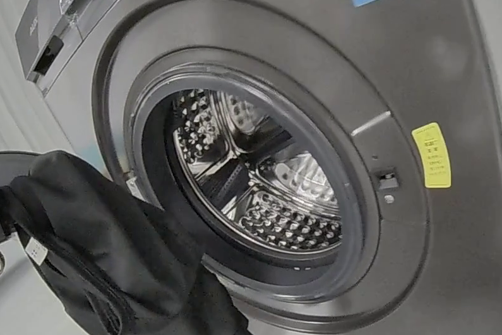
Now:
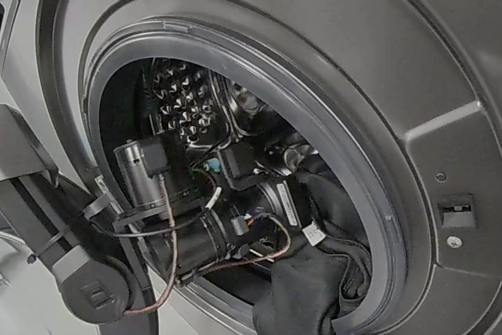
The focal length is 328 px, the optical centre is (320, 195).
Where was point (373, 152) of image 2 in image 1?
[334, 144]
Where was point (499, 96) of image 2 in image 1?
[399, 108]
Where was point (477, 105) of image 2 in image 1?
[388, 114]
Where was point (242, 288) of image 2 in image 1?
[243, 267]
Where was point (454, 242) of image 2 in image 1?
[389, 198]
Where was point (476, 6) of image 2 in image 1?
[379, 61]
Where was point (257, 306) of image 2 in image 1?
[257, 279]
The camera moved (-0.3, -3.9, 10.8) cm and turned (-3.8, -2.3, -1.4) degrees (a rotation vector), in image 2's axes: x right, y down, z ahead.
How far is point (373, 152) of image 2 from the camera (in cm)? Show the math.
Match in image 1: (334, 144)
Lens distortion: small
With the camera's turn undone = (334, 144) rotated by (3.8, 2.3, 1.4) degrees = (349, 122)
Shift in y = 122 - 152 = -30 px
Pixels from centre = 122 - 195 = -73 px
Depth = (focal length * move down - pixels from centre * move ahead) / shift = (328 * (-3.9) - (-73) * 10.8) / (-30) = (-1279.2 - (-788.4)) / (-30) = -490.8 / (-30) = 16.4 cm
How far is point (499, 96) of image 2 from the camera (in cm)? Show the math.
Match in image 1: (399, 108)
Lens distortion: too large to triangulate
Depth ~ 11.2 cm
